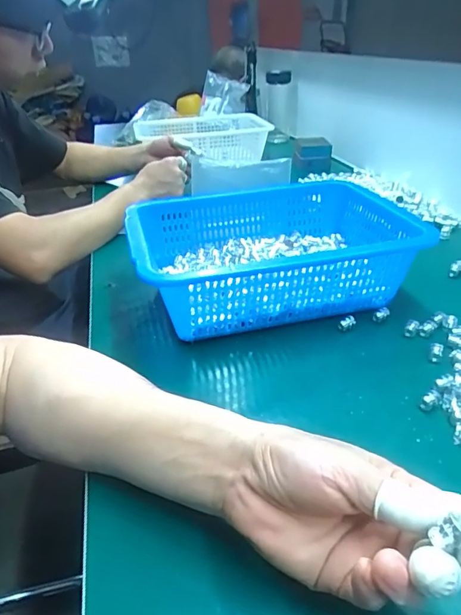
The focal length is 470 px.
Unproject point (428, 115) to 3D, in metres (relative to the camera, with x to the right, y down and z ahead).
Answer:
(0.376, -0.364, 0.886)

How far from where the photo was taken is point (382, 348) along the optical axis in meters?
0.47

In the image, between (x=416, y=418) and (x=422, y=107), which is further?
(x=422, y=107)

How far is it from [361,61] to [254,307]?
2.380 feet

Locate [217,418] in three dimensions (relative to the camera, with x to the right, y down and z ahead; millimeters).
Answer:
(-8, 69, 291)

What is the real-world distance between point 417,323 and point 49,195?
2.691 ft

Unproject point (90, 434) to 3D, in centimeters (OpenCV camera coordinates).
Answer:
(-9.5, 8.6, 31.4)

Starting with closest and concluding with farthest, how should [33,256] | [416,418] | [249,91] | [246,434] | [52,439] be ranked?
[246,434]
[52,439]
[416,418]
[33,256]
[249,91]

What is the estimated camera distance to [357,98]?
1.06 m

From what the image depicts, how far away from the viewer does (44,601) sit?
1002mm

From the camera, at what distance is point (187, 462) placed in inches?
11.01

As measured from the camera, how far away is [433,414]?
381mm

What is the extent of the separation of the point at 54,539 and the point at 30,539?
57mm

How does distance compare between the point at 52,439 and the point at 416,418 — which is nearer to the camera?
the point at 52,439

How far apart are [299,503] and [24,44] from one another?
0.67m

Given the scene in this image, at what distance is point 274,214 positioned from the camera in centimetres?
62.9

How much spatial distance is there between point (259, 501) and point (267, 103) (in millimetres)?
1354

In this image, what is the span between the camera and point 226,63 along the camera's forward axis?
2.25 metres

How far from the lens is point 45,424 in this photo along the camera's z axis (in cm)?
32.7

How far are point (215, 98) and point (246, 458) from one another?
136.9 cm

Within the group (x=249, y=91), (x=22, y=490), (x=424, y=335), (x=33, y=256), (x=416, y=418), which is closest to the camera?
(x=416, y=418)

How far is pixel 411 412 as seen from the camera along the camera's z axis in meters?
0.39
